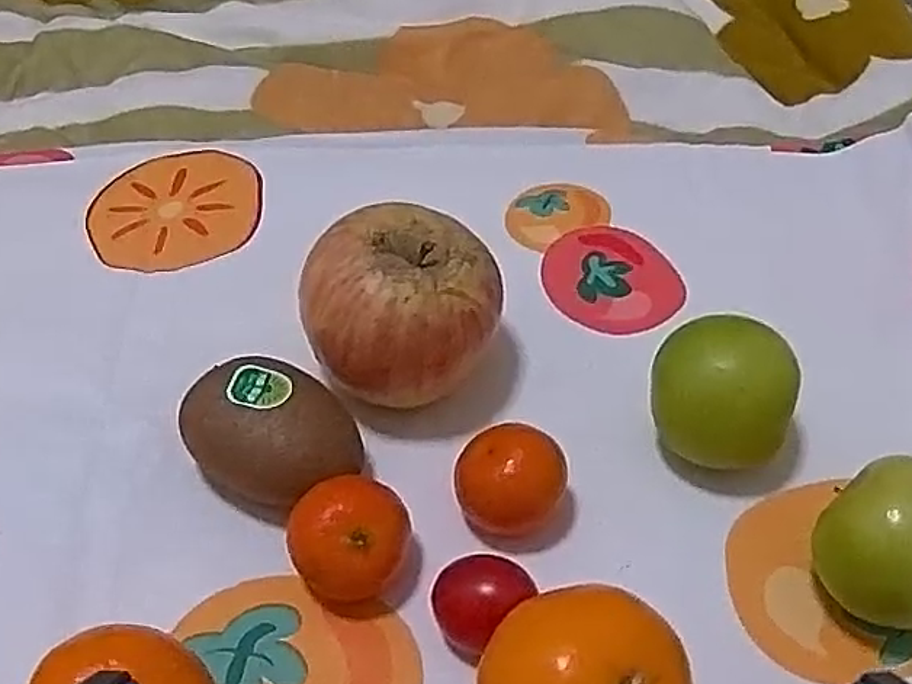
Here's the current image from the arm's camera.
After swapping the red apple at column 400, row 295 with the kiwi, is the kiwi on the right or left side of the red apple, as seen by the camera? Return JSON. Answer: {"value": "right"}
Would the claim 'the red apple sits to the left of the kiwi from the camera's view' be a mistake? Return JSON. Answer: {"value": "yes"}
